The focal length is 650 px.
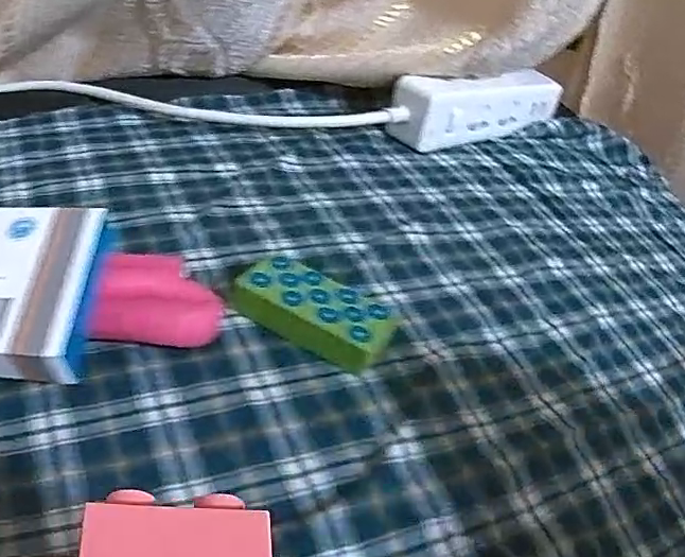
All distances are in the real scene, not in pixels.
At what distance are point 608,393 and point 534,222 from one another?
141mm

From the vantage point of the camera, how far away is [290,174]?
1.200ft

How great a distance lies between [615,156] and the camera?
21.19 inches

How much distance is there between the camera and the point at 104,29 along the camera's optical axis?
0.39 meters

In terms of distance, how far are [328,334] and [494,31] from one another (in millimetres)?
274

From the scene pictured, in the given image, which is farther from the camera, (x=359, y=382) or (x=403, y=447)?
(x=359, y=382)

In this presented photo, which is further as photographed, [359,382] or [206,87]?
[206,87]

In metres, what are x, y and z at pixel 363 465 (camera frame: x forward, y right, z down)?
(0.214, 0.008, 0.062)

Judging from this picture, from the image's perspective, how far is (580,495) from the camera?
226mm

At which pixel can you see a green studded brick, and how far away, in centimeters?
[317, 313], 25.0 centimeters

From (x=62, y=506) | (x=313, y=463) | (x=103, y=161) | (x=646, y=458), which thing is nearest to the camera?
(x=62, y=506)

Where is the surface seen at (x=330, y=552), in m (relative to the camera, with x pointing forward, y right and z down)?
(0.184, -0.001, 0.081)

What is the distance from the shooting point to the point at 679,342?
1.083 ft

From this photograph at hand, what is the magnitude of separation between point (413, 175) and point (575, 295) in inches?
4.85

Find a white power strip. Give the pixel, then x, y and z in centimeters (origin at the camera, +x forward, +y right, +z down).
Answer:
(475, 109), at (44.9, 9.8, -12.0)

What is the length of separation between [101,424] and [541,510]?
0.16 m

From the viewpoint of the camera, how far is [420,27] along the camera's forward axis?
0.45 meters

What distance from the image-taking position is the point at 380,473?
0.21 meters

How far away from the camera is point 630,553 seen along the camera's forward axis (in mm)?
212
